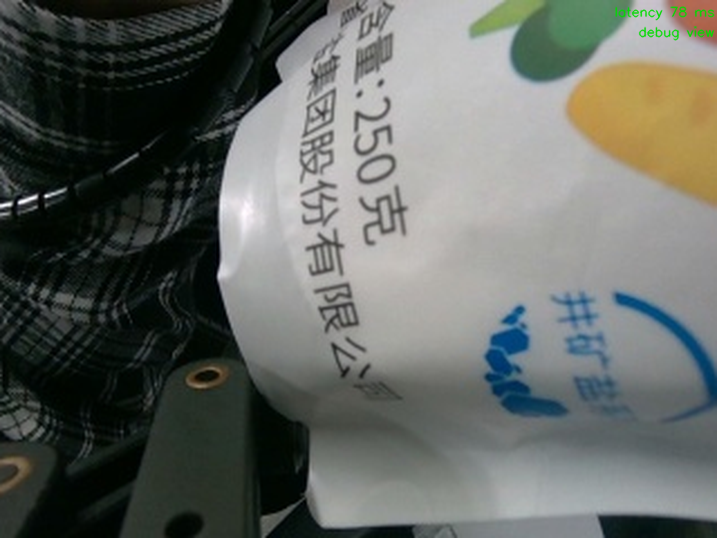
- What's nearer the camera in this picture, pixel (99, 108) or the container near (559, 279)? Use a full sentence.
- Depth-wise, of pixel (99, 108) and the container near (559, 279), the nearer is the container near (559, 279).
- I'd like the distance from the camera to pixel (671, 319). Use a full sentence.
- From where the picture was taken, pixel (671, 319) is about 4.8 cm away.
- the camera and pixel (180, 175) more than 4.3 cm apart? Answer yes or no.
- yes
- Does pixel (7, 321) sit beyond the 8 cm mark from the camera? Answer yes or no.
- yes
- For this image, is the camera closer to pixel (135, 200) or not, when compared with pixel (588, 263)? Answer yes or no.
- no
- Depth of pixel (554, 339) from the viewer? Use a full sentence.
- Pixel (554, 339) appears at a camera distance of 5.3 cm.
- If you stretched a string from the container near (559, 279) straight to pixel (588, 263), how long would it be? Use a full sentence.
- A string stretched from the container near (559, 279) to pixel (588, 263) would measure 0.3 cm.
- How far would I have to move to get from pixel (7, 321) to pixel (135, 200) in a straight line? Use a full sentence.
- The straight-line distance between pixel (7, 321) and pixel (135, 200) is 8.2 cm.
